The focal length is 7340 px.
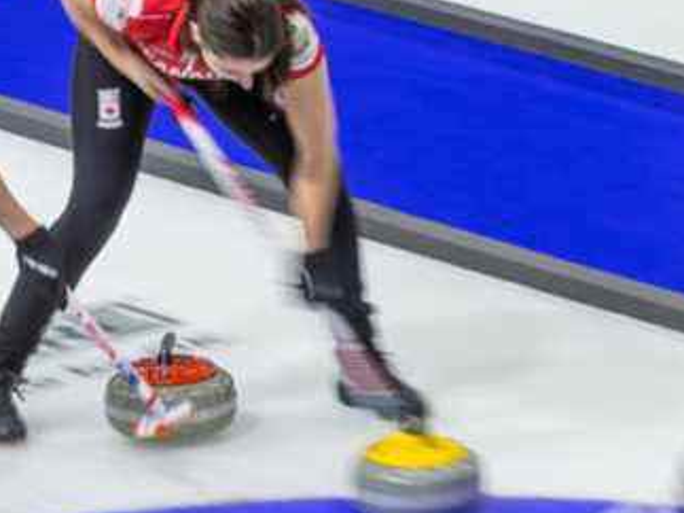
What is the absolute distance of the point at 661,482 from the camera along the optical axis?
15.7 m

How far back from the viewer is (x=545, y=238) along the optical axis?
18.2 meters

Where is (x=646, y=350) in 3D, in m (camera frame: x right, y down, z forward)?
(0.72, 0.22, 17.28)

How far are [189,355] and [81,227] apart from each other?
0.79 m

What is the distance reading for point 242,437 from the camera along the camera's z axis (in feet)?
52.9

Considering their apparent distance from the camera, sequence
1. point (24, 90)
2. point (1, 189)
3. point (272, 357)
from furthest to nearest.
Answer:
point (24, 90) → point (272, 357) → point (1, 189)

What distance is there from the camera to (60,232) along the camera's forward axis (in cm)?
1586

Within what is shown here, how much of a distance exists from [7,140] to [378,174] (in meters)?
1.59

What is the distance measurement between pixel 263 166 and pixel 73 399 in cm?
281

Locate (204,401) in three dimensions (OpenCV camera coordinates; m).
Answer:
(-0.30, 0.31, 15.76)

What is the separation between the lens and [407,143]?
61.3 feet

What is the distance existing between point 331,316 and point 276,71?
1.11 m

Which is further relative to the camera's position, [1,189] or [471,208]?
[471,208]

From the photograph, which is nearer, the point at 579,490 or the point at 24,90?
the point at 579,490

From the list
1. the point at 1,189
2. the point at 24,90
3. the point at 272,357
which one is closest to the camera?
the point at 1,189

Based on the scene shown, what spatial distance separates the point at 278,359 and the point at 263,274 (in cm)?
113

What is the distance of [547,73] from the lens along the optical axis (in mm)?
18084

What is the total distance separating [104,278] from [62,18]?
7.06ft

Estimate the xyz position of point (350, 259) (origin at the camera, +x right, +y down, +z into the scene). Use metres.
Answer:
(0.02, 0.01, 15.83)

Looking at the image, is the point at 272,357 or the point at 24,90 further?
the point at 24,90

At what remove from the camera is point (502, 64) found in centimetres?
1827

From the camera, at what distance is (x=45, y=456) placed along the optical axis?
51.8 ft

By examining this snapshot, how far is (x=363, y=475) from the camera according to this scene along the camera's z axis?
1492 cm
